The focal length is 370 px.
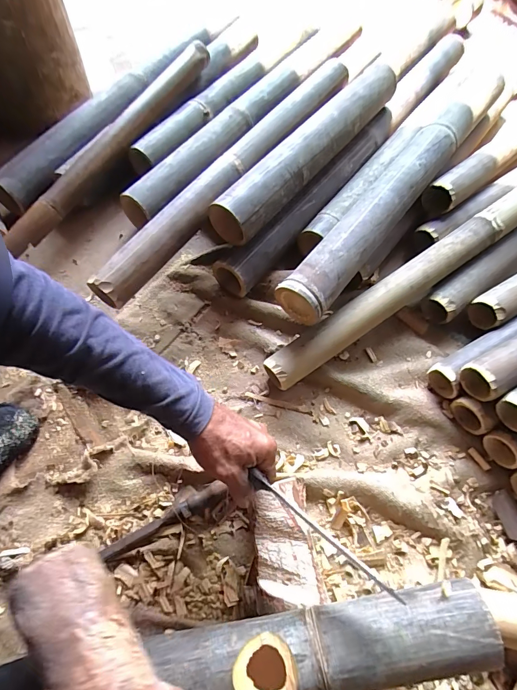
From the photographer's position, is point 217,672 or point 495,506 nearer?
point 217,672

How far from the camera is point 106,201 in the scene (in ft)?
2.250

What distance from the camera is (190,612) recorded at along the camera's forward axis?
1.456 ft

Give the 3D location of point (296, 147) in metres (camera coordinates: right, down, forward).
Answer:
(0.062, -0.318, 0.602)

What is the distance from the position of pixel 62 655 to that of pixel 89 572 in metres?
0.054

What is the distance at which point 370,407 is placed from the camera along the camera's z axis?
554 mm

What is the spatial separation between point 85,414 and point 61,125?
0.537 m

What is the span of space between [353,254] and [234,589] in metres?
0.471

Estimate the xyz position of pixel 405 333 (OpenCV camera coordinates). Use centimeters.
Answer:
(24.6, -1.9, 62.2)

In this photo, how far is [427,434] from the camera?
0.543 meters

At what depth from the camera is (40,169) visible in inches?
25.44

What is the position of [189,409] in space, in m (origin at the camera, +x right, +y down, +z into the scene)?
(-0.070, 0.065, 0.371)

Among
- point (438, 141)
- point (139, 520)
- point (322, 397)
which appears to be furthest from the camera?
point (438, 141)

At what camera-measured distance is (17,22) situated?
23.60 inches

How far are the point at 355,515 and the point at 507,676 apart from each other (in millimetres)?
229

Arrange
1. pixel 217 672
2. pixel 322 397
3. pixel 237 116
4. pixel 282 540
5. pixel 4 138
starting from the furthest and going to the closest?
1. pixel 4 138
2. pixel 237 116
3. pixel 322 397
4. pixel 282 540
5. pixel 217 672

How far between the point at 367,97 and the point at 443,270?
354mm

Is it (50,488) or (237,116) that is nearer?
(50,488)

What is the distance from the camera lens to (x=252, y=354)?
0.591 m

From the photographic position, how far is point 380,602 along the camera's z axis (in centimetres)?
36.9

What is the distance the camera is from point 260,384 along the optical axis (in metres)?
0.572

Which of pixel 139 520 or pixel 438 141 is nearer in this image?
pixel 139 520

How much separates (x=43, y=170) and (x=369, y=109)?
1.966 feet
